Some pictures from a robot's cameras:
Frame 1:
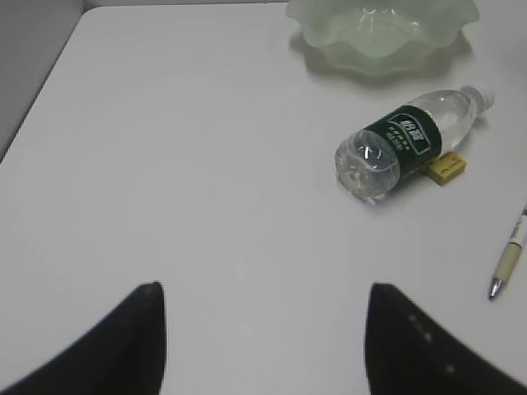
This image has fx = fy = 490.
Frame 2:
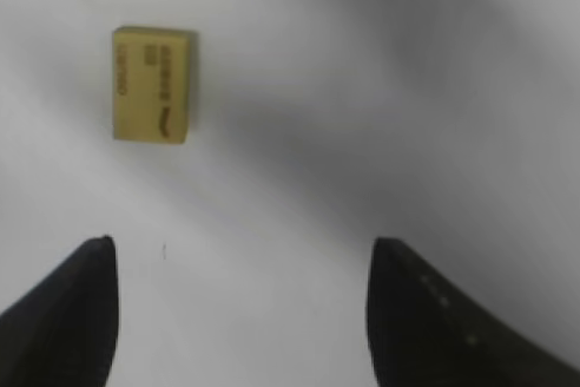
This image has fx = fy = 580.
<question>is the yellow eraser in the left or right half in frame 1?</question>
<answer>right</answer>
